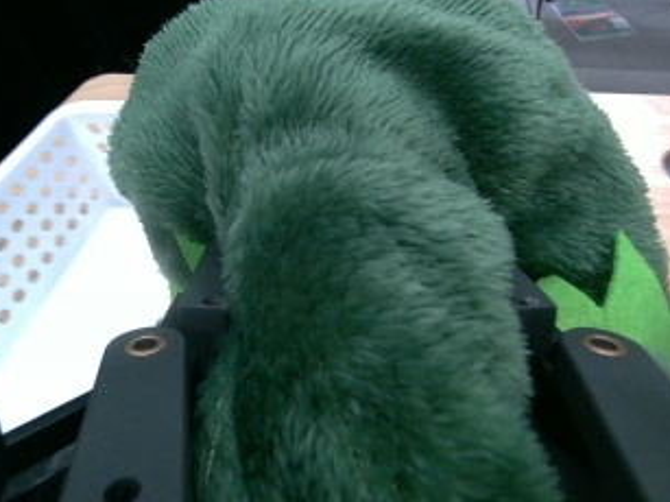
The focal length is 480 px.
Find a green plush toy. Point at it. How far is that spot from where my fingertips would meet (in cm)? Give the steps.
Where the fingertips would meet: pixel (344, 267), depth ≈ 11.2 cm
Green plush toy: pixel (363, 136), depth ≈ 7.7 cm
Forward = object depth − fingertip depth = 7.7 − 11.2 = -3.5 cm
Right of the fingertips ≈ 0.0 cm
Down from the fingertips ≈ -2.3 cm
Straight-line distance = √(forward² + right² + down²) = √((-3.5)² + 0.0² + (-2.3)²) = 4.2 cm
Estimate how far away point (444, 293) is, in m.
0.066
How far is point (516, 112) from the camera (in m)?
0.084
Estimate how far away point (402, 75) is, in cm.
8.3
